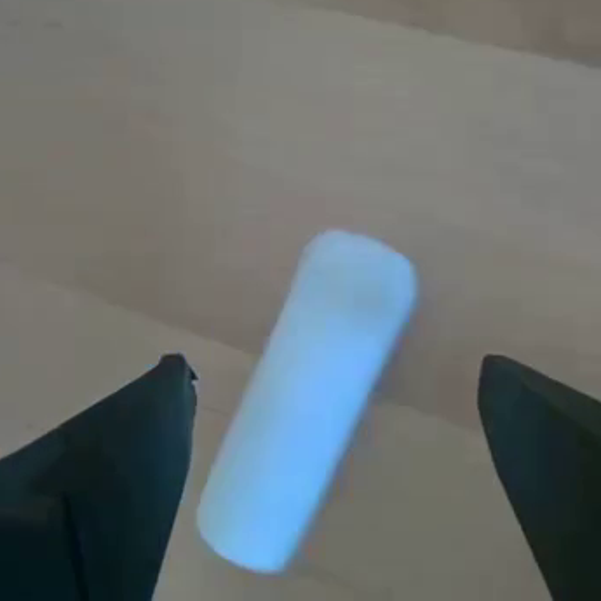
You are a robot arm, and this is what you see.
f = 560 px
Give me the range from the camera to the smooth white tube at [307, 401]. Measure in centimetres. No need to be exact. About 13 cm from the camera.
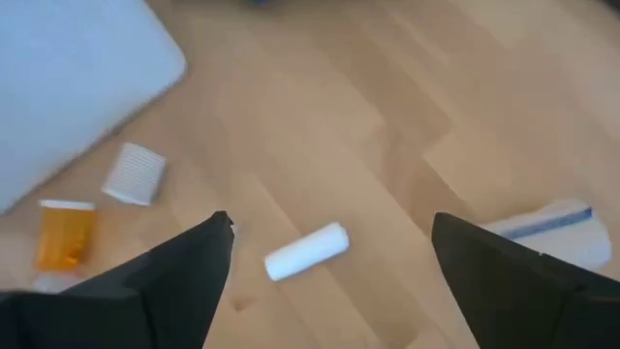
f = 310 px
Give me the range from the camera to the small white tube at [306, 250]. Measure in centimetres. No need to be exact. About 28 cm from the camera.
